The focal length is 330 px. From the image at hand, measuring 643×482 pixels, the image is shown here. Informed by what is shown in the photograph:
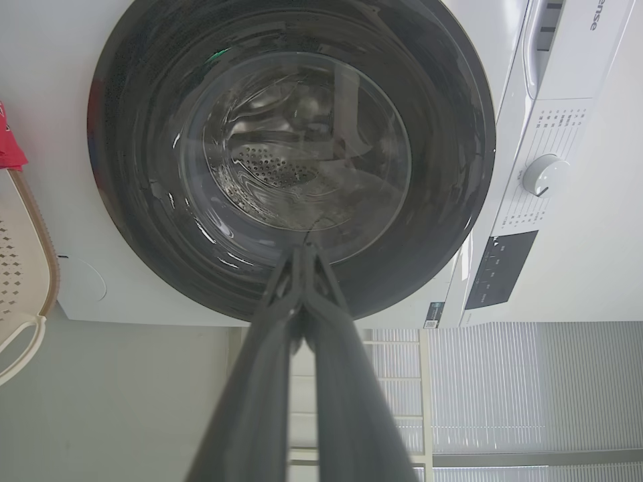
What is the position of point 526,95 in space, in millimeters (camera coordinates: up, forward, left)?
(171, 377, -241)

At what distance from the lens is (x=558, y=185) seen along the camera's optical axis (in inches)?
17.38

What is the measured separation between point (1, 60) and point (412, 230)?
560 millimetres

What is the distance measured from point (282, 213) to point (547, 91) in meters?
0.382

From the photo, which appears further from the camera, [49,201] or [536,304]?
[536,304]

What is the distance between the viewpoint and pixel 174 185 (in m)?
0.427

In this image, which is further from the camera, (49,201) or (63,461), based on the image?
(63,461)

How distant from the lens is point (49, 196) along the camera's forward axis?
0.462 meters

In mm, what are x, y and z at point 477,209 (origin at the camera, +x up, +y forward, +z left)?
(40, 416, -196)

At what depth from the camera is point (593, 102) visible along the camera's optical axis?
393mm

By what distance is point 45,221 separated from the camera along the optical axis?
48.5cm

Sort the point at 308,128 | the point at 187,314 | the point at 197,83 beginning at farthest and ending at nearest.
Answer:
1. the point at 187,314
2. the point at 308,128
3. the point at 197,83

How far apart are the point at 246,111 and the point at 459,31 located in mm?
268

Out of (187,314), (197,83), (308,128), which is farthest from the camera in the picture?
(187,314)

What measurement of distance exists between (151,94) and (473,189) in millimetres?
391

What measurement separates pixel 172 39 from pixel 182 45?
0.42 inches

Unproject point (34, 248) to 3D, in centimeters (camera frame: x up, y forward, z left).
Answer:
(-1.1, 42.3, 38.6)

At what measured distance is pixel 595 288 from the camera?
23.70 inches

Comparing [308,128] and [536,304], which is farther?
[536,304]

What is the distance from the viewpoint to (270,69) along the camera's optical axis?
1.264 feet

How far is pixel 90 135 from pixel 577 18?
1.848ft

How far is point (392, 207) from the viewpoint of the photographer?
0.458 meters

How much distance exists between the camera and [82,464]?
0.679 metres
